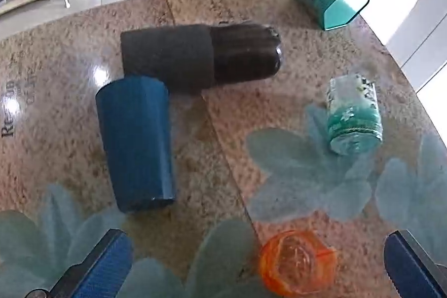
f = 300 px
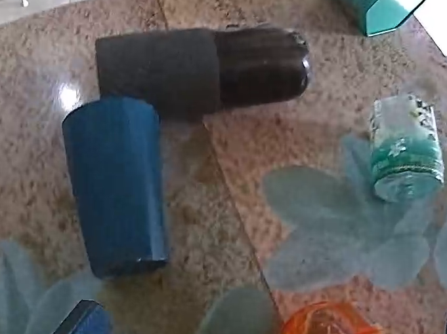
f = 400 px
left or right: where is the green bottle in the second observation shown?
right
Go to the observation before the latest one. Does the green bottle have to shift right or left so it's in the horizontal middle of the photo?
left
